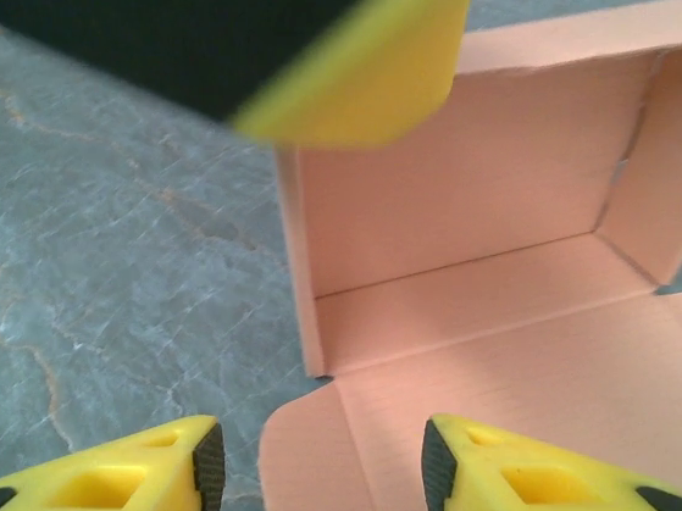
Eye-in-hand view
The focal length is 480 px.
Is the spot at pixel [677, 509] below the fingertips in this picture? yes
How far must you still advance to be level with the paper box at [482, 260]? 127 millimeters
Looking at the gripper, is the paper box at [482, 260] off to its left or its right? right
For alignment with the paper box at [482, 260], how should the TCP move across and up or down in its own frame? 73 millimeters right / 24 millimeters down
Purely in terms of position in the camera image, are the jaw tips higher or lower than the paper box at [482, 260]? lower
